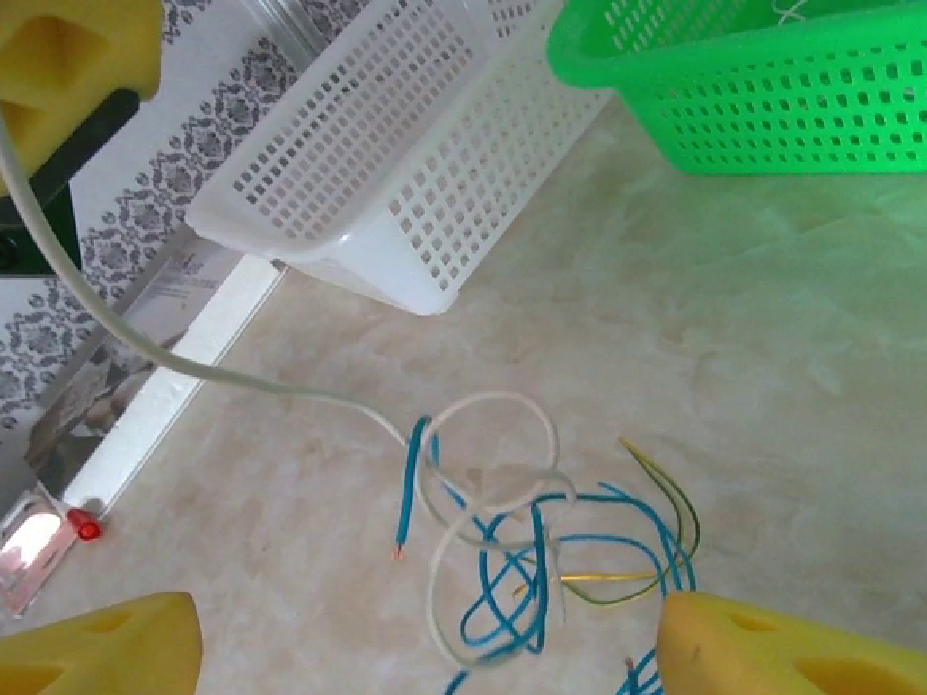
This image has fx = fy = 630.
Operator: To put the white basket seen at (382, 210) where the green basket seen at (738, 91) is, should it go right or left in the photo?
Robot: right
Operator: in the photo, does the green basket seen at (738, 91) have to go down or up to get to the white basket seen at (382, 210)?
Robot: down
